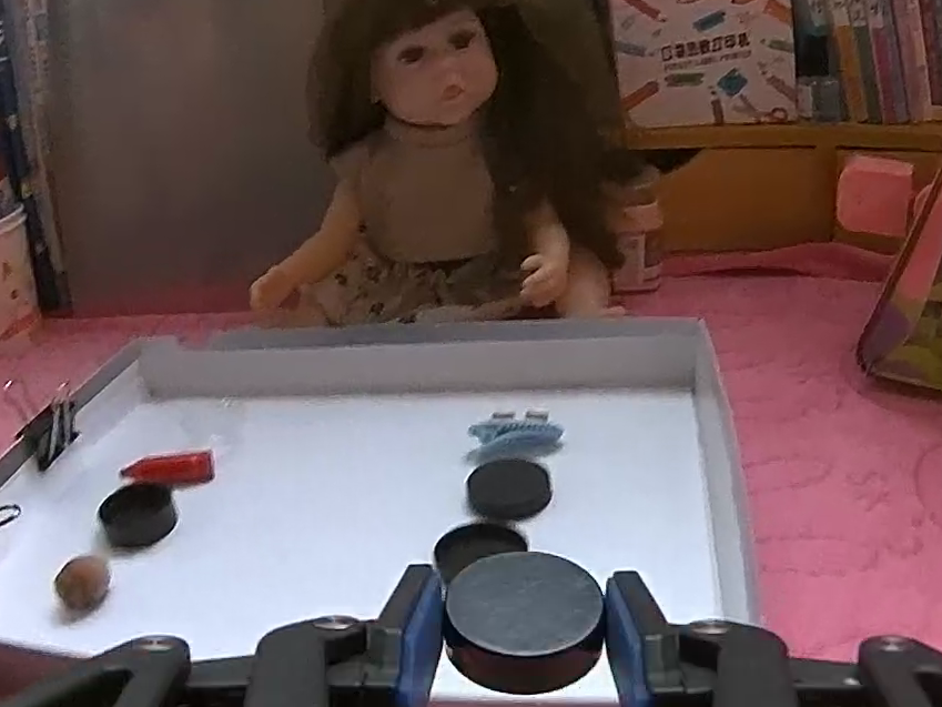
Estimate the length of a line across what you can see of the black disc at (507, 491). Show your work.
Actual size ≈ 3.3 cm
Edge pixels: (466, 491), (551, 491)
Size in pixels = 551 − 466 = 85 px
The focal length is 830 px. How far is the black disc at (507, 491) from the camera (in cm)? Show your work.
Distance from the camera = focal length × actual size / size in pixels = 830 × 3.3 / 85 = 32.2 cm
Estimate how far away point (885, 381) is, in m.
0.38
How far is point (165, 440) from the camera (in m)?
0.38
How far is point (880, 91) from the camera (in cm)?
49.0
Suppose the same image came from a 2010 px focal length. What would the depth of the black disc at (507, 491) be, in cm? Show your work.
Distance from the camera = focal length × actual size / size in pixels = 2010 × 3.3 / 85 = 78.0 cm
